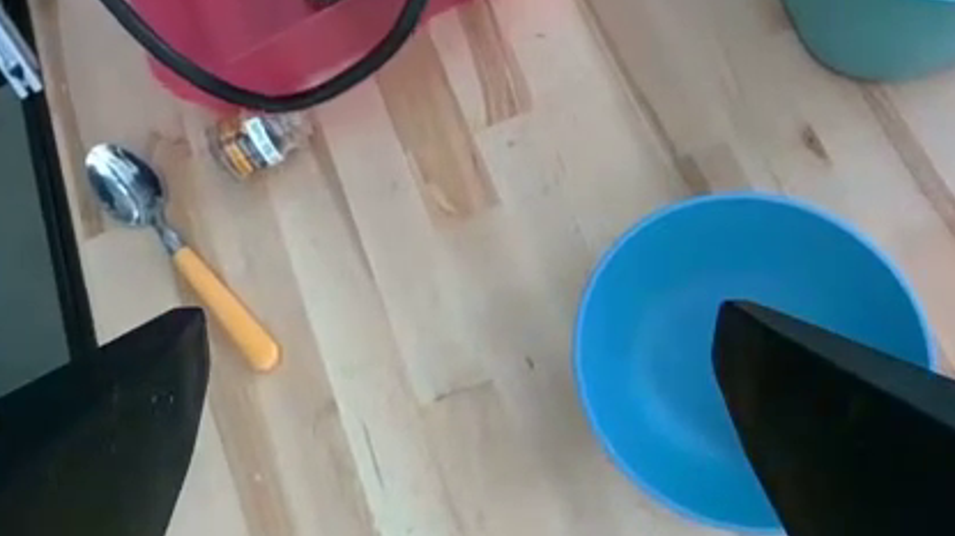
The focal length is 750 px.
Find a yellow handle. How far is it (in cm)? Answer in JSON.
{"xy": [240, 325], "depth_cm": 45.8}
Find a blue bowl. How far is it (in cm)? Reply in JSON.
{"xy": [730, 247], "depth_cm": 37.5}
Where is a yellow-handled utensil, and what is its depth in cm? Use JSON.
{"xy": [127, 187], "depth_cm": 48.7}
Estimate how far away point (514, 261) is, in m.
0.437
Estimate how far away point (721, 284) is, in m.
0.393
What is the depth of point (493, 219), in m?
0.446
